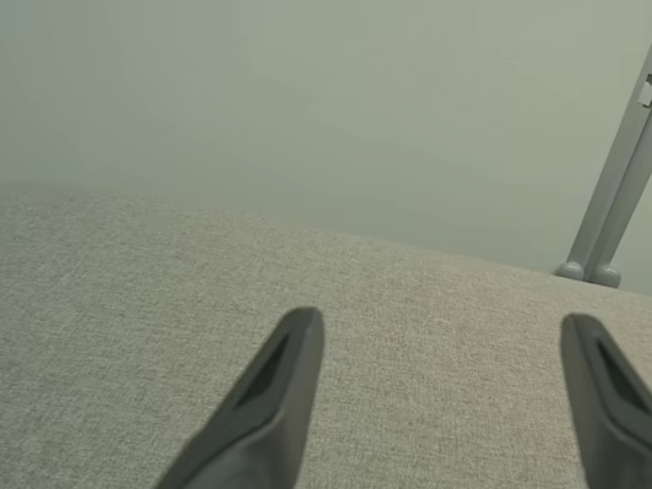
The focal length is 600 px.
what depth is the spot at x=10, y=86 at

approx. 66.5 cm

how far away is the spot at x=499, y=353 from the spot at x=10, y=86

approx. 57.7 cm

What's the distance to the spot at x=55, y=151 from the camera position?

approx. 69.3 cm

